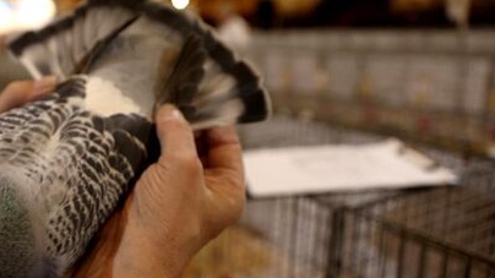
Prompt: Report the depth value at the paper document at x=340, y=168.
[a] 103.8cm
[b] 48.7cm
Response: [a] 103.8cm

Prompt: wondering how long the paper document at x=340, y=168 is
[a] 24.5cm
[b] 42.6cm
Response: [a] 24.5cm

